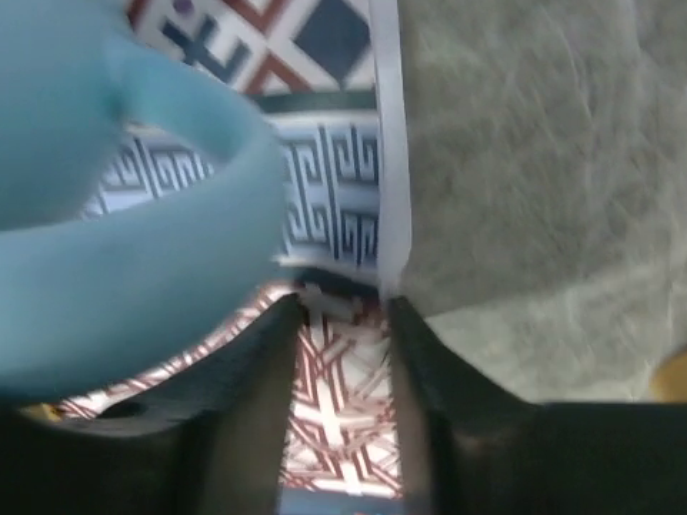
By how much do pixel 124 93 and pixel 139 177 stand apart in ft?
0.106

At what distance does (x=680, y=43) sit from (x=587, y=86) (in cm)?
1.9

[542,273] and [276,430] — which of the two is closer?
[276,430]

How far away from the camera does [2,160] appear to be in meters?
0.091

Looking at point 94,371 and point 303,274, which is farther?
point 303,274

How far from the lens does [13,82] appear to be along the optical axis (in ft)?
0.309

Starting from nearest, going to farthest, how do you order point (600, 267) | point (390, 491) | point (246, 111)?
point (246, 111), point (600, 267), point (390, 491)

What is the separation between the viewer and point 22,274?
0.067 meters

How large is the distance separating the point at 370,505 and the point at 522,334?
0.082 meters

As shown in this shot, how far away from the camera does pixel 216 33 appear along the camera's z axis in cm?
11.6

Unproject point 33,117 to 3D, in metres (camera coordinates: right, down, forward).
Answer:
(-0.053, -0.024, 0.096)

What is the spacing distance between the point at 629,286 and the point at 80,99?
0.421ft

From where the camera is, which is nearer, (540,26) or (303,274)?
(540,26)

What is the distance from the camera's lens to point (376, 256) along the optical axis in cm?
13.9

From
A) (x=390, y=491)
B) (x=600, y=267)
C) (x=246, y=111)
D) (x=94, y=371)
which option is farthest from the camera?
(x=390, y=491)

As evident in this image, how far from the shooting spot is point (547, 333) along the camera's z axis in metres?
0.145

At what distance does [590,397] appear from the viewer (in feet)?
0.508

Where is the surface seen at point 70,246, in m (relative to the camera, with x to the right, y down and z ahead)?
(-0.034, -0.001, 0.071)

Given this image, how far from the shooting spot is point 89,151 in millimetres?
106

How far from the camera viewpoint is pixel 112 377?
3.01 inches

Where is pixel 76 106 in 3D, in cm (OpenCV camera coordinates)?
(-4.9, -2.8, 10.3)

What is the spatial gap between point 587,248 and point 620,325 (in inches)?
1.02
